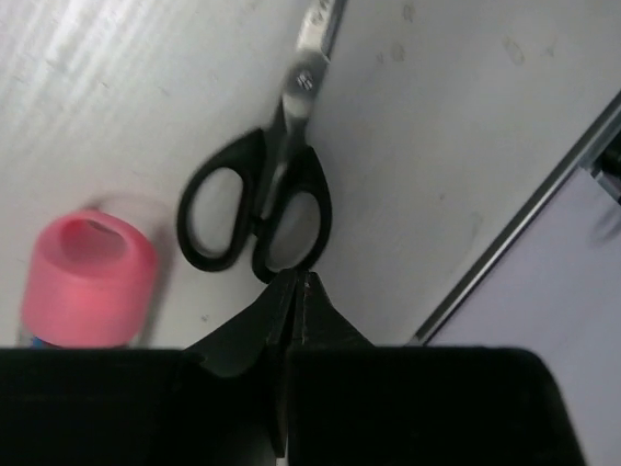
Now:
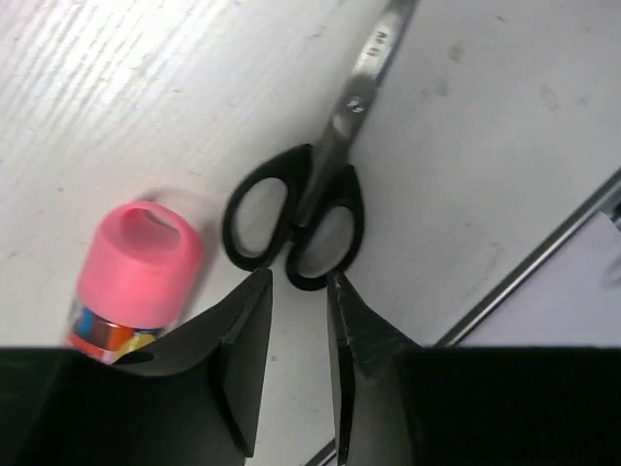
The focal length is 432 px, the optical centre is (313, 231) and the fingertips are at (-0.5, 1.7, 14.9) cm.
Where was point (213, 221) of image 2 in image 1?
[165, 223]
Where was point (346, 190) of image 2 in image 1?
[307, 174]
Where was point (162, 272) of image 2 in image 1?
[111, 286]
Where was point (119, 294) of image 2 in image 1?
[67, 316]
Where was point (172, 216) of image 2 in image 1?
[118, 223]
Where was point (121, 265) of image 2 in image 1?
[64, 285]
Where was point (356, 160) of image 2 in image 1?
[315, 140]
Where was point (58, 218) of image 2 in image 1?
out of view
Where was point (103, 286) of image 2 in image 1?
[47, 310]
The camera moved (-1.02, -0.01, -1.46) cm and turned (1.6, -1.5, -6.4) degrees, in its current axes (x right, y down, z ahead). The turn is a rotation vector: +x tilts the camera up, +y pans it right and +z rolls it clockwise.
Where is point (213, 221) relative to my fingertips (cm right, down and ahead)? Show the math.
In image 1: (165, 223)
Lens distortion: small
With the camera's turn undone = (165, 223) rotated by (-1.6, 1.5, 6.4) degrees = (179, 219)
Shift in x = 179 − 213 = -34 px
Pixels from centre = 179 − 313 = -134 px
Depth = (focal length × move right − pixels from centre × move ahead) ÷ shift = (432 × (-1.02) − (-134) × (-1.46)) ÷ (-34) = (-440.64 − 195.64) ÷ (-34) = -636.28 ÷ (-34) = 18.7 cm
Right of the camera = (x − centre x) × depth ÷ focal length = (213 − 313) × 18.7 ÷ 432 = -4.3 cm
Down from the camera = (y − centre y) × depth ÷ focal length = (221 − 231) × 18.7 ÷ 432 = -0.4 cm
Offset = (right, down, depth) − fingertips = (-4.3, -0.4, 18.7) − (-0.5, 1.7, 14.9) = (-3.8, -2.1, 3.8) cm
Would closing now pinch that exact spot? no
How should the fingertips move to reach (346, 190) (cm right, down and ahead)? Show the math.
In image 1: (307, 174)
Lens distortion: small
With the camera's turn undone = (307, 174) rotated by (-1.6, 1.5, 6.4) degrees = (324, 187)
Shift in x = 324 − 346 = -22 px
Pixels from centre = 324 − 313 = 11 px
Depth = (focal length × move right − pixels from centre × move ahead) ÷ shift = (432 × (-1.02) − 11 × (-1.46)) ÷ (-22) = (-440.64 − (-16.06)) ÷ (-22) = -424.58 ÷ (-22) = 19.3 cm
Right of the camera = (x − centre x) × depth ÷ focal length = (346 − 313) × 19.3 ÷ 432 = 1.5 cm
Down from the camera = (y − centre y) × depth ÷ focal length = (190 − 231) × 19.3 ÷ 432 = -1.8 cm
Offset = (right, down, depth) − fingertips = (1.5, -1.8, 19.3) − (-0.5, 1.7, 14.9) = (2.0, -3.5, 4.4) cm
Would closing now pinch that exact spot? no
